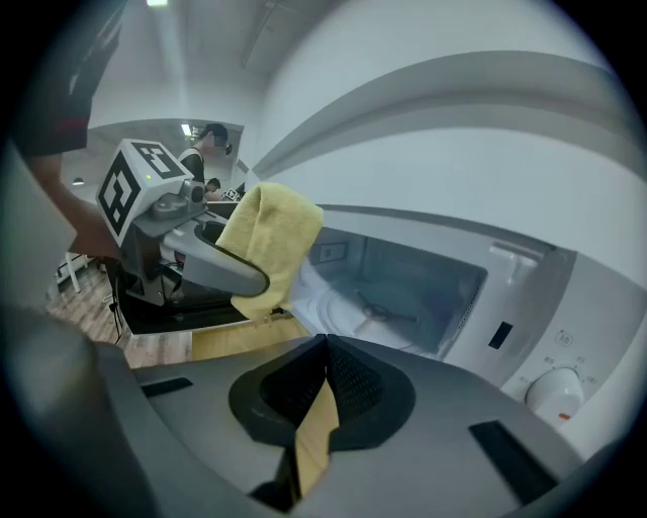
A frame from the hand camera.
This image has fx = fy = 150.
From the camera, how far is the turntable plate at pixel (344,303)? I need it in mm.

The camera is 351 millimeters from the turntable plate at pixel (344,303).

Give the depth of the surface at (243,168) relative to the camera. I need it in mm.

Looks like 1876 millimeters.

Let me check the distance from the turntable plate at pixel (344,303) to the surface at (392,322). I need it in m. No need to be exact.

0.12 meters or so.

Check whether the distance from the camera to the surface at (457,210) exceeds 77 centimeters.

No.

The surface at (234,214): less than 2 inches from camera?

No.

